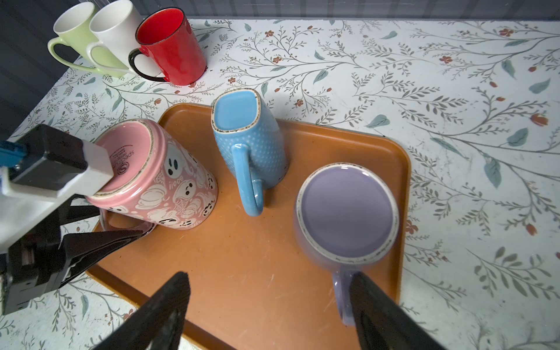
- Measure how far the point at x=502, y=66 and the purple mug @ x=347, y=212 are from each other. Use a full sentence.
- A string stretched from the point at x=502, y=66 to the purple mug @ x=347, y=212 would measure 324 mm.
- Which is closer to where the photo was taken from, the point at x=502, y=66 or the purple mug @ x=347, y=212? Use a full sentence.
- Of the point at x=502, y=66 and the purple mug @ x=347, y=212, the one in front from the camera's view is the purple mug @ x=347, y=212.
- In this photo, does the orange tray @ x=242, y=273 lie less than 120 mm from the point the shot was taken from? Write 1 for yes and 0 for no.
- 0
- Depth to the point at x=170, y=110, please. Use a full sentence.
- The point at x=170, y=110 has a depth from the camera of 346 mm.
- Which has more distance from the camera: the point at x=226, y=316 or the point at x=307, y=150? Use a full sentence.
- Of the point at x=307, y=150 and the point at x=226, y=316, the more distant from the viewpoint is the point at x=307, y=150.
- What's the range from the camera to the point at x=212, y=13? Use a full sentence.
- The point at x=212, y=13 sits 492 mm from the camera.
